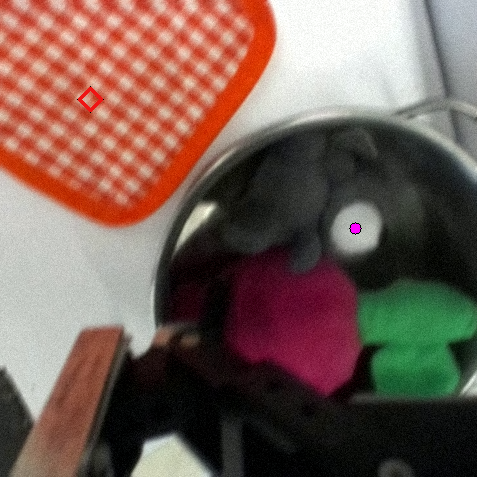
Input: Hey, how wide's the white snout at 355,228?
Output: 20 millimeters
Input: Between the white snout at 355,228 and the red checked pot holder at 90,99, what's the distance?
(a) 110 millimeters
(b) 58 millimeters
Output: a
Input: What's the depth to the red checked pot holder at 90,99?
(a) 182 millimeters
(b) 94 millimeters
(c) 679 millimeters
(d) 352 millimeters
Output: a
